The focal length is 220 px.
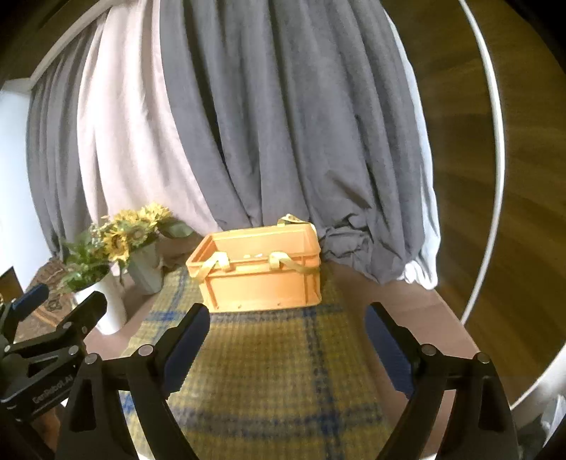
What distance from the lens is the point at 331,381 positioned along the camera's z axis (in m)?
0.303

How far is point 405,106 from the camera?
37.0cm

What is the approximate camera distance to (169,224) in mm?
625

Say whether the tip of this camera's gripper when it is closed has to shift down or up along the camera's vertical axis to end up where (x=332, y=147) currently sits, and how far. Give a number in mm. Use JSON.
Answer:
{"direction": "up", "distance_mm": 272}

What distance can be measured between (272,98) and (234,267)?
42.5cm

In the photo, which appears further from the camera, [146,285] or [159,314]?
[146,285]

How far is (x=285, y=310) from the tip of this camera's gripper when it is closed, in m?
0.374

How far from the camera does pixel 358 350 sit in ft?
1.159

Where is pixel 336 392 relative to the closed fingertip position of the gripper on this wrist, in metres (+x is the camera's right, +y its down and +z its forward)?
(0.078, 0.201, 0.151)

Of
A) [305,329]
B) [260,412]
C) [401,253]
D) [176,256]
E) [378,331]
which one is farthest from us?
[176,256]

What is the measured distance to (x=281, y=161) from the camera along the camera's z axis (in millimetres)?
547

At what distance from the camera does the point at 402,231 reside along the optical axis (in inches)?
18.27

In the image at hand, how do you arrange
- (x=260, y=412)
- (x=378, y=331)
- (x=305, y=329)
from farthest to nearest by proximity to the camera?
(x=305, y=329), (x=260, y=412), (x=378, y=331)

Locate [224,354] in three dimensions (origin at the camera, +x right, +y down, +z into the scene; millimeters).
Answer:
(-121, 216, 375)

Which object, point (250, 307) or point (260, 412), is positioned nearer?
point (260, 412)

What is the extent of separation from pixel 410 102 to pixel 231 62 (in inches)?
19.30

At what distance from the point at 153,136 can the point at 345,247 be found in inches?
27.38

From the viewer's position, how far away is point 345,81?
408 millimetres

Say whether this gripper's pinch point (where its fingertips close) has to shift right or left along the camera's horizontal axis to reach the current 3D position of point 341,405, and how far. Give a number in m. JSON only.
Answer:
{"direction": "right", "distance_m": 0.083}

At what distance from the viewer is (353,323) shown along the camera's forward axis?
0.428 meters

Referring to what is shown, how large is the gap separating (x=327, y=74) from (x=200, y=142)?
381mm

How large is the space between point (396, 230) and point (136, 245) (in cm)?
63.9

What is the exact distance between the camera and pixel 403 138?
15.52 inches

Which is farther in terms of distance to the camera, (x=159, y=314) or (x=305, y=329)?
(x=159, y=314)

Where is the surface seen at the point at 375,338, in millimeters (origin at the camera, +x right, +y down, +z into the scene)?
(42, 45, 90)

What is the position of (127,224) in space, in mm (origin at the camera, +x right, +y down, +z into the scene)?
(-426, -50, 471)

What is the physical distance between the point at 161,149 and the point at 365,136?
23.71 inches
